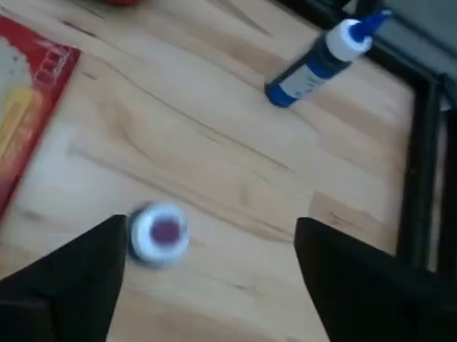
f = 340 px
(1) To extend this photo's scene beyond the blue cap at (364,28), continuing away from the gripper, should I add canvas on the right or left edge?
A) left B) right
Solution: B
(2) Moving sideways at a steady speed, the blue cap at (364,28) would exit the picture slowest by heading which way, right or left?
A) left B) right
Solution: A
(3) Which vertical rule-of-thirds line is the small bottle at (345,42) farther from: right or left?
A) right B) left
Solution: B
